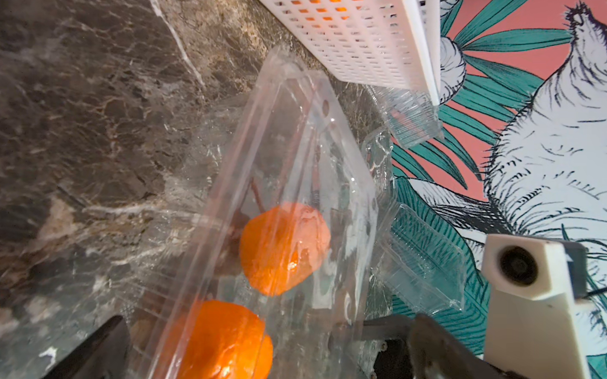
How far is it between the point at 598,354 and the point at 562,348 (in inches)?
21.84

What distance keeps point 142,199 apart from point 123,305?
0.045 meters

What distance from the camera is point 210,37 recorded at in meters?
0.164

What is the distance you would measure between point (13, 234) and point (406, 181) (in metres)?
0.686

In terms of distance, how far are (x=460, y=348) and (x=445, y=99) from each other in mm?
655

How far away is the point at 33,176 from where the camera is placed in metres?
0.090

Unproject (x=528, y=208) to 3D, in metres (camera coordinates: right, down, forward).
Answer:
(0.411, 0.030, 0.599)

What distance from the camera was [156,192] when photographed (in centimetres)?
13.5

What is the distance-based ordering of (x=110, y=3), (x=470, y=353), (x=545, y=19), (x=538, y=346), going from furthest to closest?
(x=545, y=19) → (x=538, y=346) → (x=110, y=3) → (x=470, y=353)

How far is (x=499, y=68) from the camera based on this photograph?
601 millimetres

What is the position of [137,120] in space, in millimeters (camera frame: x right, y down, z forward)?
(-78, -30, 124)

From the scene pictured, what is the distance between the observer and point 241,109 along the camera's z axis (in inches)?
7.55

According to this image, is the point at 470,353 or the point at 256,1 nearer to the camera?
the point at 470,353

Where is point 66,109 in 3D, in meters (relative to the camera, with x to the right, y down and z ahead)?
(-0.092, -0.029, 0.098)

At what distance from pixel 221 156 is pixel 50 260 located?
99 millimetres

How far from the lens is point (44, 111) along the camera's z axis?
0.092 metres

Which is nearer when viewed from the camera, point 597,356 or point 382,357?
point 382,357

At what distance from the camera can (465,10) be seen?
0.617 meters

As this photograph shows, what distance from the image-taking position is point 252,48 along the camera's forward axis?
0.655 ft

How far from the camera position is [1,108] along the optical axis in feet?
0.267

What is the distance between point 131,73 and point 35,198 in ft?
0.207

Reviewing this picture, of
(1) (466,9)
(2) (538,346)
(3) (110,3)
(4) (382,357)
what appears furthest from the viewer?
(1) (466,9)

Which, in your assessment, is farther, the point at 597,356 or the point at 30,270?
the point at 597,356
